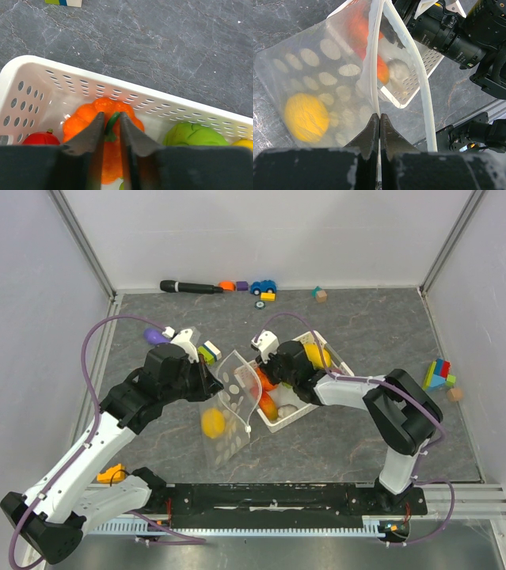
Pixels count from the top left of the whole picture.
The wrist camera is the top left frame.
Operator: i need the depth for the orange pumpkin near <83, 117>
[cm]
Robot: 15.0 cm.
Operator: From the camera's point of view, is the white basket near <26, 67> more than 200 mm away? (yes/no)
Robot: No.
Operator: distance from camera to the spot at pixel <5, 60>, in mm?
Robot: 199 mm.
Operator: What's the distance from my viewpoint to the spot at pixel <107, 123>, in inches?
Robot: 5.8 in.
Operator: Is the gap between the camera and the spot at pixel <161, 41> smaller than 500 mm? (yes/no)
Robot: Yes.
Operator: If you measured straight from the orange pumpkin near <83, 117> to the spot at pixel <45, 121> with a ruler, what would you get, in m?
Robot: 0.070 m.
